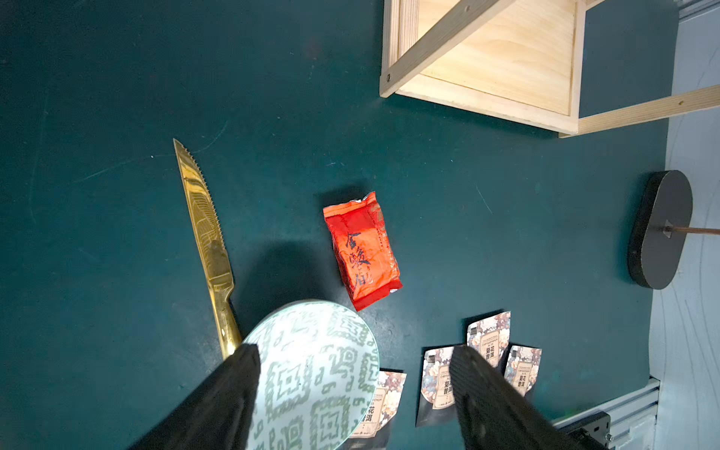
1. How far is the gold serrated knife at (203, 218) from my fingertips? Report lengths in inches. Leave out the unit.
6.8
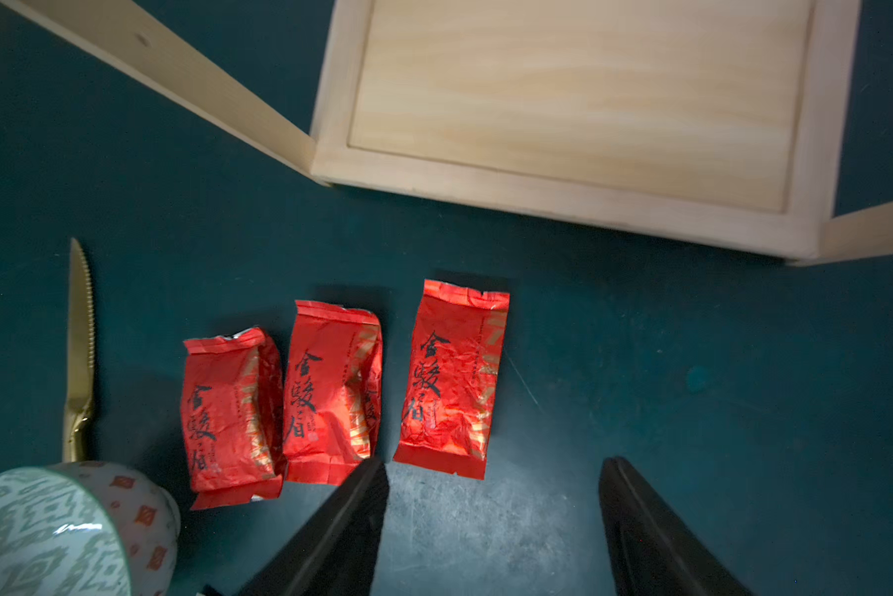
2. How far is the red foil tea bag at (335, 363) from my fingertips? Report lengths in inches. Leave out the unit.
5.4
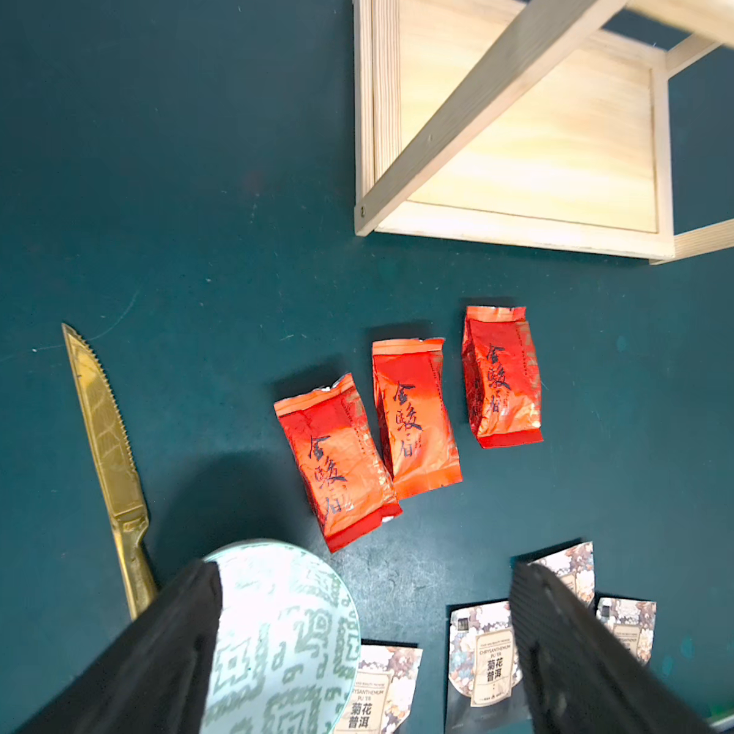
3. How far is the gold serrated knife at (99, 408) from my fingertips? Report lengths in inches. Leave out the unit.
8.4
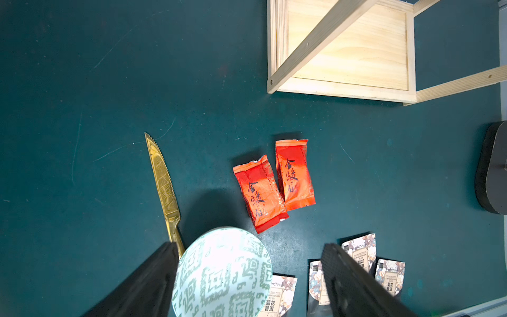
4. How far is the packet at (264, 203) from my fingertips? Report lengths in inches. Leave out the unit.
6.3
